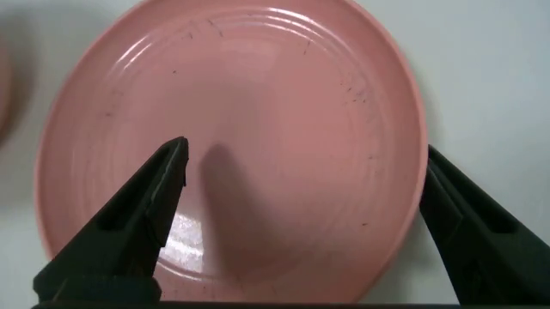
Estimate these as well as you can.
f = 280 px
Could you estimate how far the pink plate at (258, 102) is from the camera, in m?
About 0.156 metres
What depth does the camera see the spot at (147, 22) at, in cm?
About 17.3 centimetres
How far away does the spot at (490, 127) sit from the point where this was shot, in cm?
About 14.7 centimetres
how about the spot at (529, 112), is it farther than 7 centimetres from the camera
Yep
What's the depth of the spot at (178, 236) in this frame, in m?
About 0.135 metres
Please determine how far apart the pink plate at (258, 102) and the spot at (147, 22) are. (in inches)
About 3.5 inches
